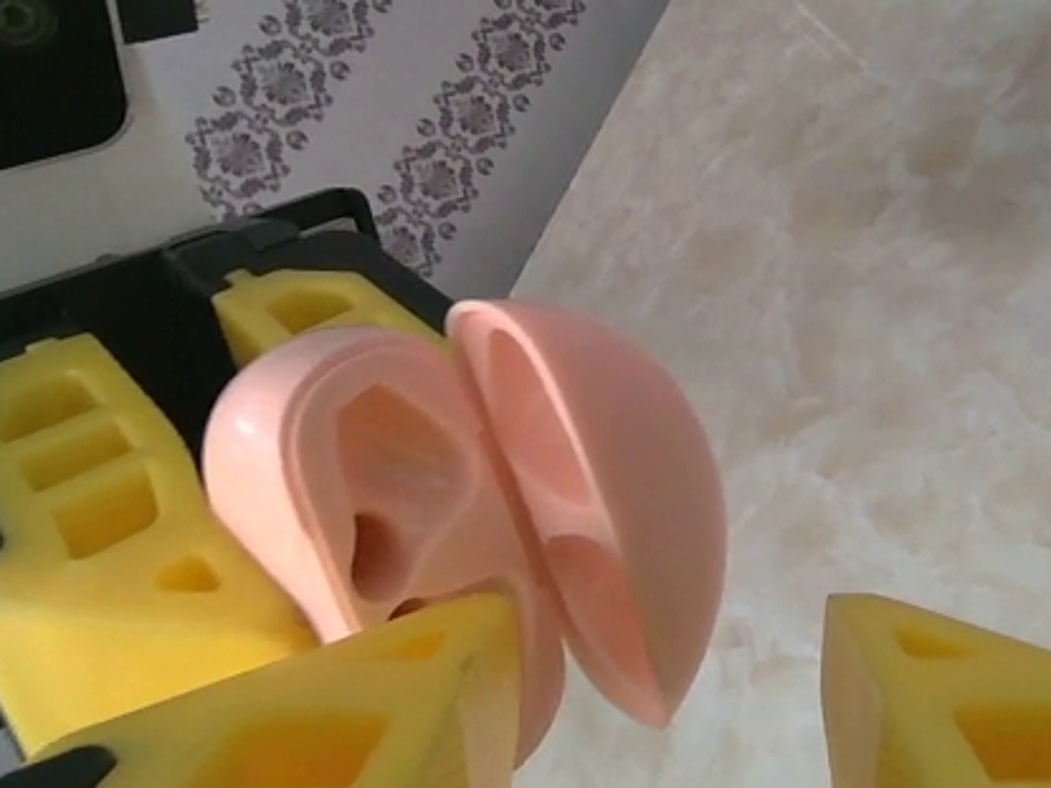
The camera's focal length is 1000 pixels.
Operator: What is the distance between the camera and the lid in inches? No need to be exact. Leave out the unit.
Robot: 4
